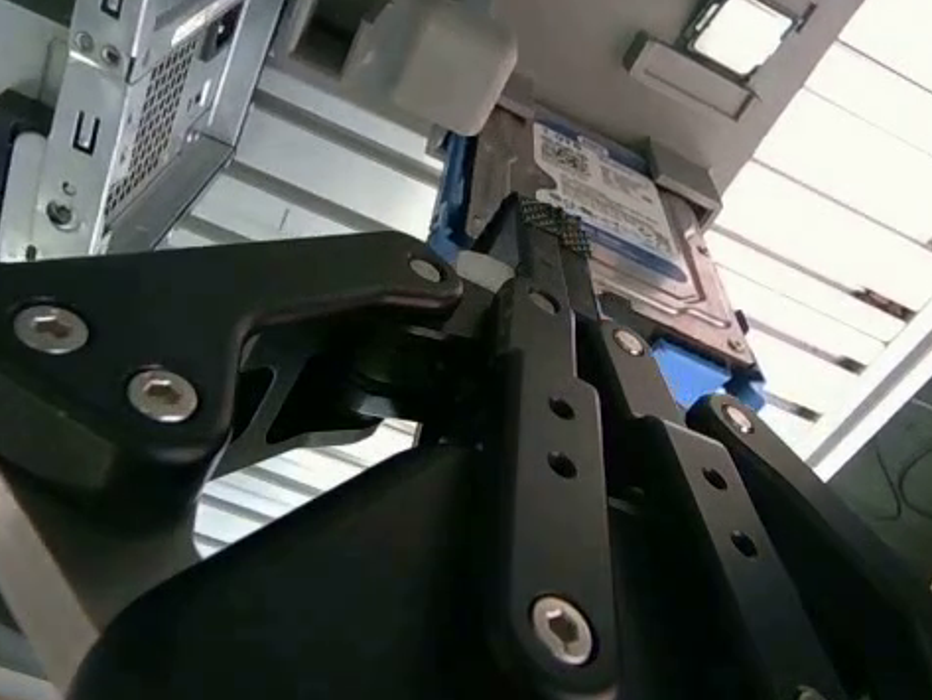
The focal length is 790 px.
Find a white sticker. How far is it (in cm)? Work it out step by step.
Pixel: (615, 200)
Opposite edges: (535, 150), (675, 245)
Size in pixels = √((675 - 535)² + (245 - 150)²) = 169 px
Actual size ≈ 6.4 cm
Depth = focal length × actual size / size in pixels = 790 × 6.4 / 169 = 29.9 cm
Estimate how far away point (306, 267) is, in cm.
10.1
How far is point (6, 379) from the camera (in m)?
0.066
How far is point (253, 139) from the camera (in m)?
0.379
